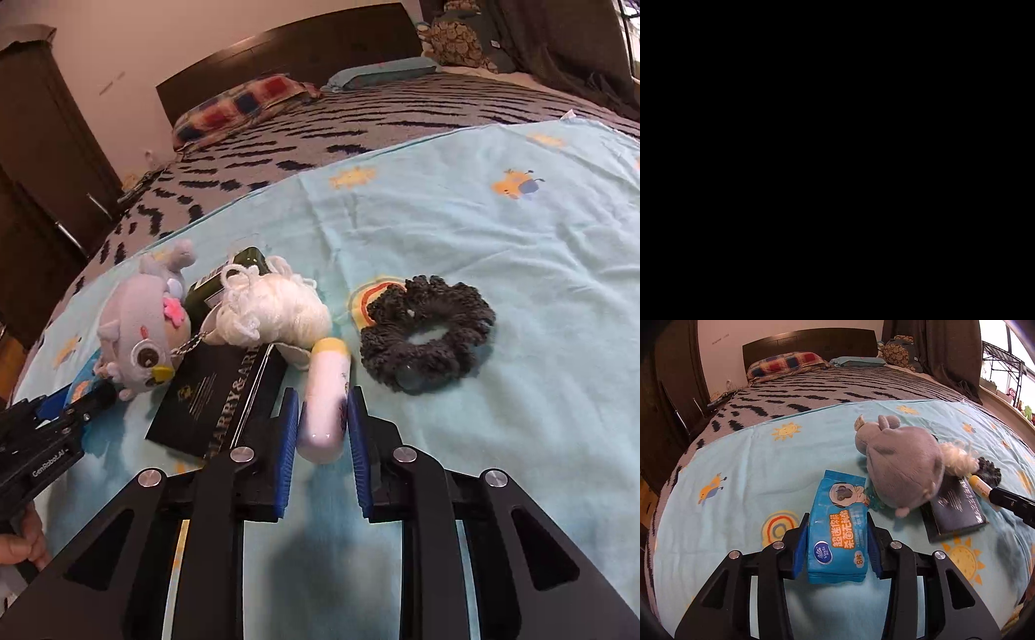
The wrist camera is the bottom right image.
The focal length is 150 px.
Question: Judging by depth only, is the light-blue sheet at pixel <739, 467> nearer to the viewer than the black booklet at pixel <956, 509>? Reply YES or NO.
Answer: NO.

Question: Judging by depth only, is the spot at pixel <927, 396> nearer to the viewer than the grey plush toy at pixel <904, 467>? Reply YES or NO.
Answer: NO.

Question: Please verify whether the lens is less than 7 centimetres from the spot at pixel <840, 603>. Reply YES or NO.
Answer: NO.

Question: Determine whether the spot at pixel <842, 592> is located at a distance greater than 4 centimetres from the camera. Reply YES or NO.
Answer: YES.

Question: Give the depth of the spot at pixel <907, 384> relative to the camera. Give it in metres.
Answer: Estimated at 0.584 metres.

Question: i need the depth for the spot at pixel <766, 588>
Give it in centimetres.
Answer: The spot at pixel <766, 588> sits about 4.4 centimetres away.

